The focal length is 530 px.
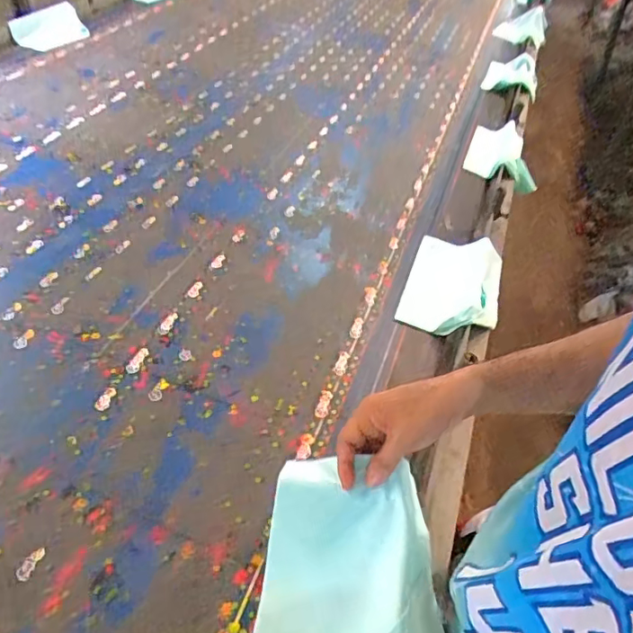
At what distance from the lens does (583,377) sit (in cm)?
49.8

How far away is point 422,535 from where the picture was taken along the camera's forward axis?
539mm

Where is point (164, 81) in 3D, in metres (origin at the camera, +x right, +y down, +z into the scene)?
(-0.405, -0.624, 1.409)

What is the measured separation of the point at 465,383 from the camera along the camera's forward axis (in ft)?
1.692

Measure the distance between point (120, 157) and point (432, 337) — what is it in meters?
0.729

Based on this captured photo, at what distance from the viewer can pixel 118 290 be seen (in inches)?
31.71

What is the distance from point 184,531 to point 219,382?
20.2 cm

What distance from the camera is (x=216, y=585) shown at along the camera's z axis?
1.731ft

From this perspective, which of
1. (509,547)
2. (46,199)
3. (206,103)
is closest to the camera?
(509,547)

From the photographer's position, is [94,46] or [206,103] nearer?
[206,103]

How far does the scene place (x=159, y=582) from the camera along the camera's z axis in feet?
1.724

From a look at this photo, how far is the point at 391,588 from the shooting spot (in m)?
0.515

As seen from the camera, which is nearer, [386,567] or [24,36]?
[386,567]

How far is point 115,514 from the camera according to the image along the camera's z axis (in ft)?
1.865

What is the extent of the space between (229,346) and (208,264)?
19.0 cm

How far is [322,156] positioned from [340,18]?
1.106 metres

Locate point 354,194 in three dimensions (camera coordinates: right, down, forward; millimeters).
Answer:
(78, -249, 1084)

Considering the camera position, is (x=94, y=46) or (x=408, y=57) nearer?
(x=94, y=46)

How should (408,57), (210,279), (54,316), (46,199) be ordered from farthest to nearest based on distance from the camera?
(408,57)
(46,199)
(210,279)
(54,316)

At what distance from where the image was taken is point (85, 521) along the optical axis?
0.560 meters

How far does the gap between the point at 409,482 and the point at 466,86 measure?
4.721ft

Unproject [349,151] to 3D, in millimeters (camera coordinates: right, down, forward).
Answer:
(76, -380, 1223)

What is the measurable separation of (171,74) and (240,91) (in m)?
0.238
